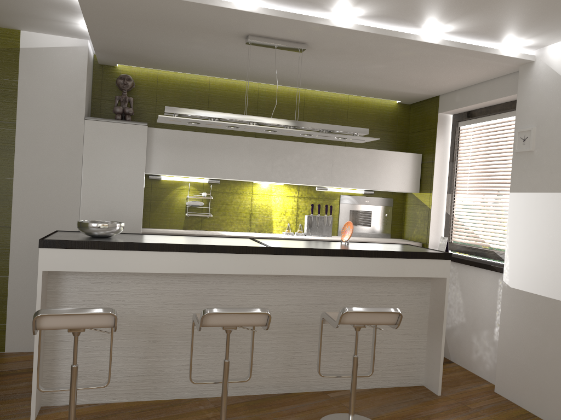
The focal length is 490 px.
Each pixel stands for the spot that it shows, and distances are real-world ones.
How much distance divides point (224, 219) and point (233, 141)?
862mm

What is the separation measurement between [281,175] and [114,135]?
5.37 feet

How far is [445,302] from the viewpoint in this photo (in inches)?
150

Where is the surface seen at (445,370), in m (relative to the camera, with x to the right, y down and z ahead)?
(1.50, 1.47, 4.44)

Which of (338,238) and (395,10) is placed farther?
(338,238)

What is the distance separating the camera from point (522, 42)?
3624 millimetres

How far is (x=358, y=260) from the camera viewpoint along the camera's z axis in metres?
3.59

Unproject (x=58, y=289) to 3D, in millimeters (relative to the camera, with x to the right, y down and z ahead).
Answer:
(-1466, 524, 3213)

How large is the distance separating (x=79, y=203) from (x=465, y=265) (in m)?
3.59

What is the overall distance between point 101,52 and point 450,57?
2.97 m

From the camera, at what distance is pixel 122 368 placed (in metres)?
3.35

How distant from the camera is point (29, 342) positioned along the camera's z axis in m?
4.23

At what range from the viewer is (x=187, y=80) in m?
4.96

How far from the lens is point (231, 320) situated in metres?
2.73

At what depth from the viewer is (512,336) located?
3.84m

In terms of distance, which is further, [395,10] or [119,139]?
[119,139]

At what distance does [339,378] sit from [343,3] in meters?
2.74

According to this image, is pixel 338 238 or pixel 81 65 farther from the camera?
pixel 338 238

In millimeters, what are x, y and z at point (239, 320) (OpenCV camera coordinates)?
(-233, 622, 2739)

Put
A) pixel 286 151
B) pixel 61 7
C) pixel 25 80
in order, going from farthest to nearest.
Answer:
pixel 286 151
pixel 25 80
pixel 61 7

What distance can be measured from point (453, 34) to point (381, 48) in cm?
52

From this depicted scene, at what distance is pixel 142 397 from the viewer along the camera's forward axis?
11.1ft

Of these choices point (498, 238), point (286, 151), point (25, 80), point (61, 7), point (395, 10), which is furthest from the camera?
point (286, 151)
